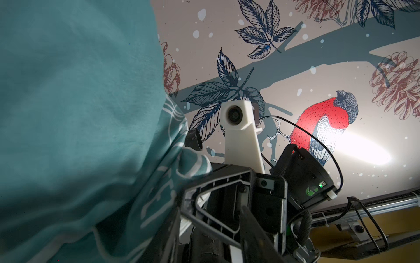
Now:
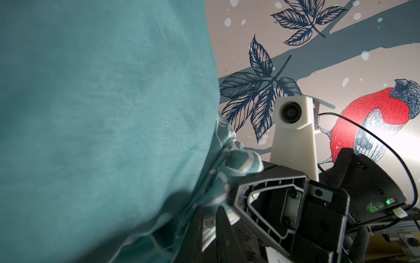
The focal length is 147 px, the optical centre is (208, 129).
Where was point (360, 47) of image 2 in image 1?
[309, 62]
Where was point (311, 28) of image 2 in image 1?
[269, 44]
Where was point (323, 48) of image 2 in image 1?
[280, 62]
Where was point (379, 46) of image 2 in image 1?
[323, 63]
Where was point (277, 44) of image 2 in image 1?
[241, 57]
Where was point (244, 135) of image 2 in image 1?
[215, 142]
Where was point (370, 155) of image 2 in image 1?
[322, 155]
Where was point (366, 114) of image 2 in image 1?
[317, 120]
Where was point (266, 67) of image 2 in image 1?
[232, 78]
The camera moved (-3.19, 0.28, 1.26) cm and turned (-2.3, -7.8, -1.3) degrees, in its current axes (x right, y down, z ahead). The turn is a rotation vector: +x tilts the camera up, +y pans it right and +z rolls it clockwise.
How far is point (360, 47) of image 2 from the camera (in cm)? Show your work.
Same point in image 1: (309, 62)
Lens distortion: small, but non-square pixels can throw off triangulation
Estimated depth ≈ 42.6 cm
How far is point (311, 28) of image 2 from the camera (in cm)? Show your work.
Same point in image 1: (269, 44)
Lens distortion: small, but non-square pixels can throw off triangulation
Estimated depth ≈ 44.6 cm
